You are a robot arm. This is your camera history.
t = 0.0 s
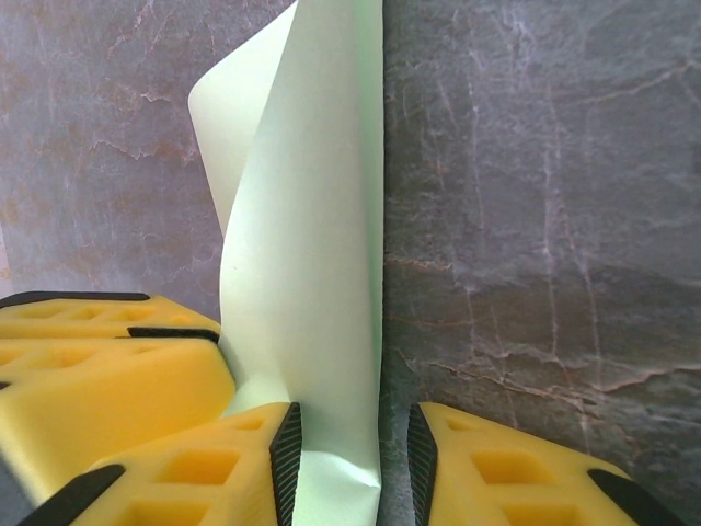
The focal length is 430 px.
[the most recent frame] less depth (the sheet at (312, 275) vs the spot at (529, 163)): The spot at (529, 163)
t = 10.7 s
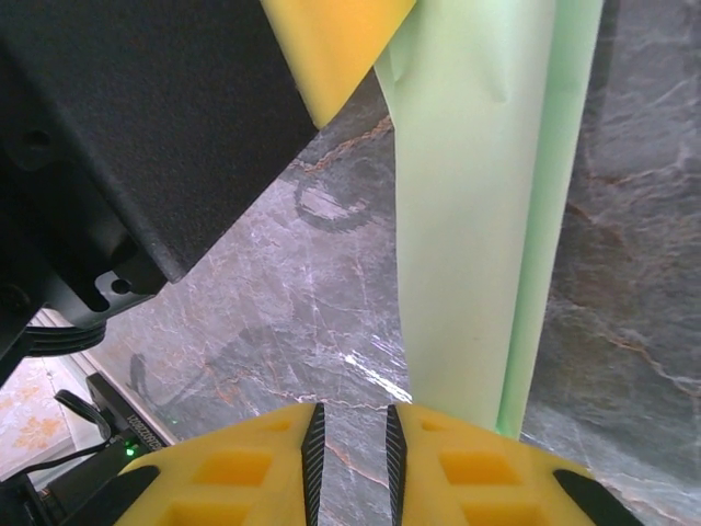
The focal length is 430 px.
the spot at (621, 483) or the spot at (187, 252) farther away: The spot at (621, 483)
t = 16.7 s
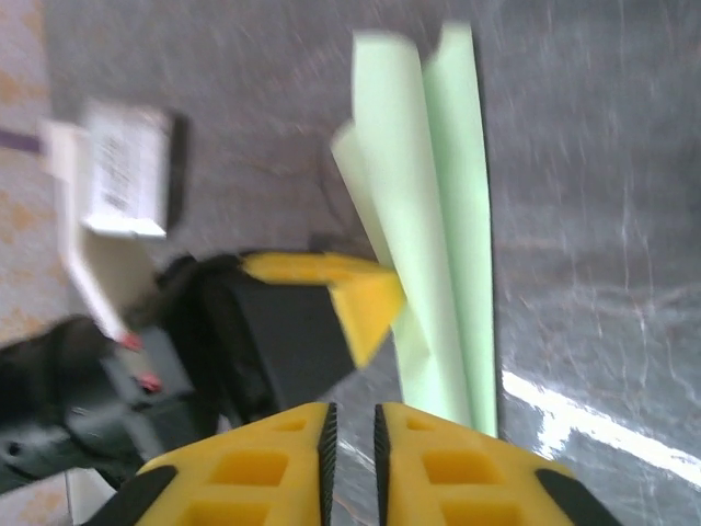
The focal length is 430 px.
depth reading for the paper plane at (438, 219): 17 centimeters
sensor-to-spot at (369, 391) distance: 21 centimeters
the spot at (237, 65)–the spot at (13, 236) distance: 42 centimeters
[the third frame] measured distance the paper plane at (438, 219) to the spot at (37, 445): 17 centimeters
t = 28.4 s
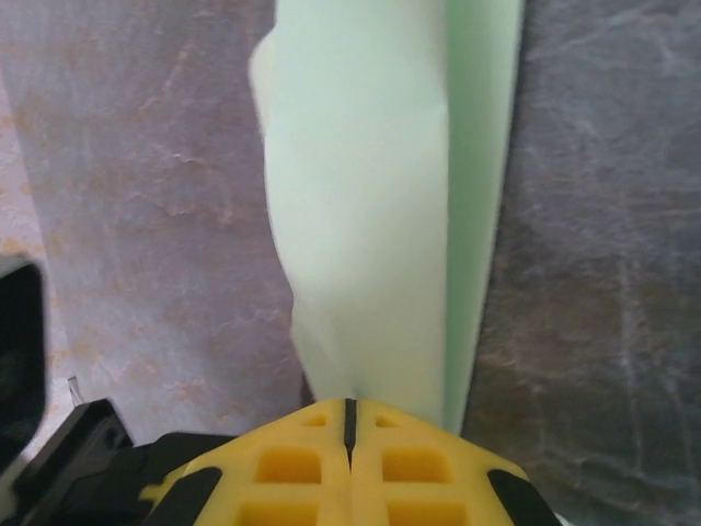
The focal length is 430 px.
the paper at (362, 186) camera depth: 8 centimeters
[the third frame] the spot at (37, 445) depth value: 15 centimeters
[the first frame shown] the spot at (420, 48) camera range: 8 centimeters
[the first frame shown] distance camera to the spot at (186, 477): 7 centimeters
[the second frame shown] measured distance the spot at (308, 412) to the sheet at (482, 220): 5 centimeters
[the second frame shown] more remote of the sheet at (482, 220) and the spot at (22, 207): The sheet at (482, 220)
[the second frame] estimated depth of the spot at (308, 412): 8 centimeters
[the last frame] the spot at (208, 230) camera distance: 15 centimeters
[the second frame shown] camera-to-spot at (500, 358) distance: 10 centimeters
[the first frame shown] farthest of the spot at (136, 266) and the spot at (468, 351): The spot at (136, 266)
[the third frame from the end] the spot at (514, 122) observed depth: 8 centimeters
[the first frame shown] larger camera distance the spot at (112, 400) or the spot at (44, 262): The spot at (44, 262)
